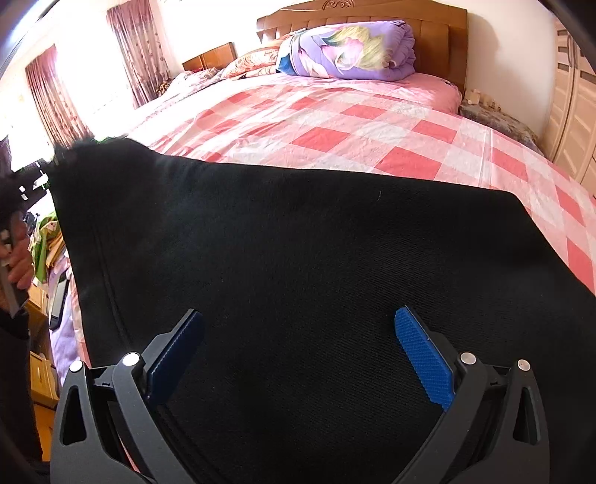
From the viewpoint of this shot, is the point at column 363, row 380 under 8.9 inches away? (Y/N) -> Y
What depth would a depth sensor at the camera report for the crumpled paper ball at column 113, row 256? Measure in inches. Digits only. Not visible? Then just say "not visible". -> not visible
Locate a pink checked bed with one point. Not visible? Then just say "not visible". -> column 335, row 123
What is the true 3D distance from the point at column 434, row 348 to the point at column 373, row 134? Measure in inches. Digits only. -> 10.3
